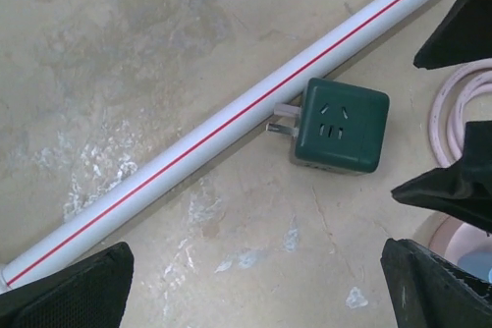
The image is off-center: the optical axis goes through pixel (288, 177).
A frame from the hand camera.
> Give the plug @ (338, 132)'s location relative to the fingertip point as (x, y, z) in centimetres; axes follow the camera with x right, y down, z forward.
(4.1, -5.4, 13.2)
